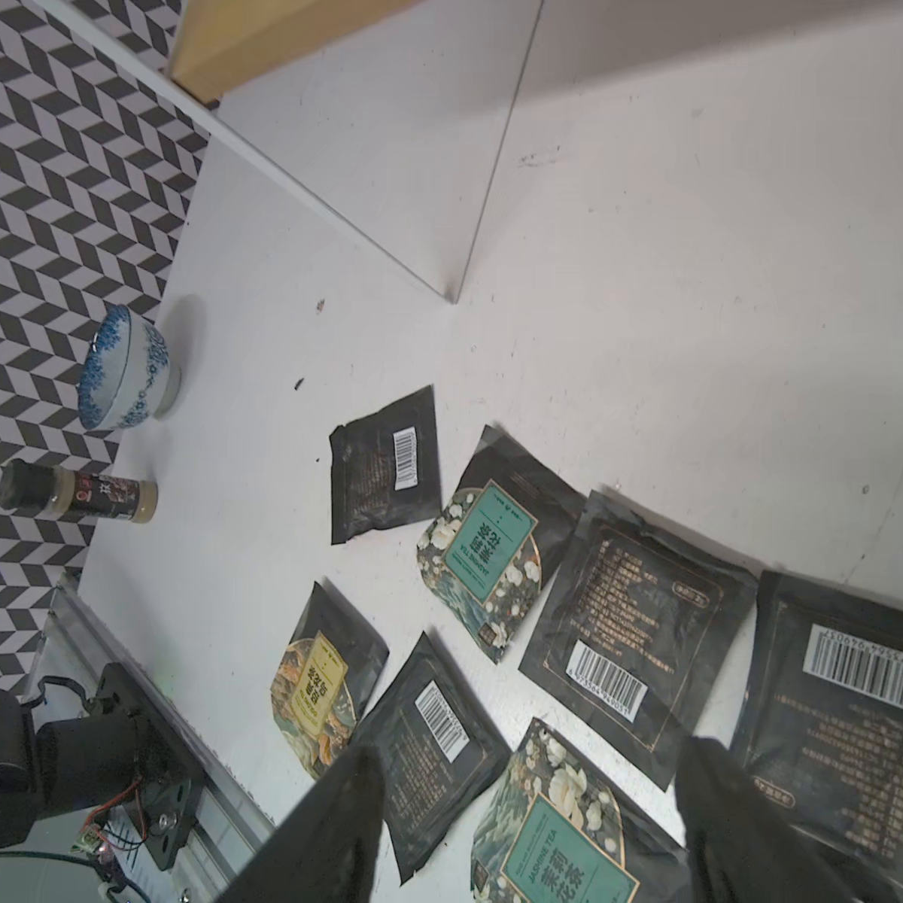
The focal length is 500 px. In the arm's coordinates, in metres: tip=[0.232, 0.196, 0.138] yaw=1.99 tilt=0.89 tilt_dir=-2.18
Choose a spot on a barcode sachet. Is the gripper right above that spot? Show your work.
Barcode sachet: at (870, 743)
Going straight down, the gripper lands at: (674, 688)
Gap right in the picture ~ 0.061 m
Gap up in the picture ~ -0.011 m
Picture right, in the arm's axes = (cos(yaw), sin(yaw)) = (cos(1.99), sin(1.99)) = (-0.407, 0.913)
Picture up, in the arm's axes = (-sin(yaw), cos(yaw)) = (-0.913, -0.407)
Move = gap right * picture right + gap up * picture up = 0.061 * (-0.407, 0.913) + (-0.011) * (-0.913, -0.407) = (-0.015, 0.060) m
Goal = tip + move = (0.232, 0.196) + (-0.015, 0.060) = (0.217, 0.256) m
Length of the move = sqrt((-0.015)**2 + 0.060**2) = 0.062 m
Lined up (within 0.02 m)? 0.062 >= 0.02, so no
